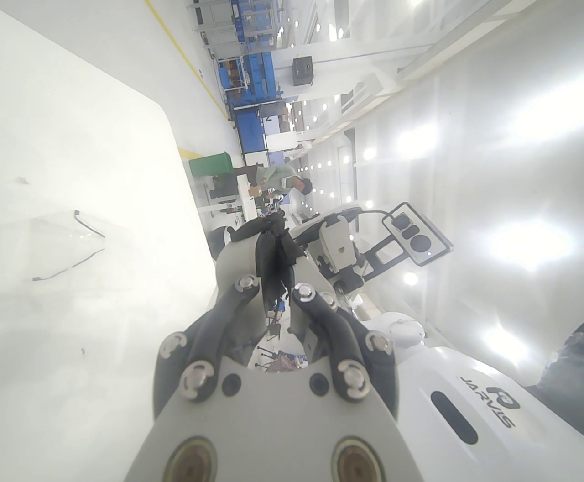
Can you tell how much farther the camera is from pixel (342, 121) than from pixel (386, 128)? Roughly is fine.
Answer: 104 centimetres
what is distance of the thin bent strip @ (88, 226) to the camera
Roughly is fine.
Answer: 29 centimetres
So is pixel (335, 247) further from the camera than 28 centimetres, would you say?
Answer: Nope
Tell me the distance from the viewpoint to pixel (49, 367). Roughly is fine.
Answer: 22 centimetres
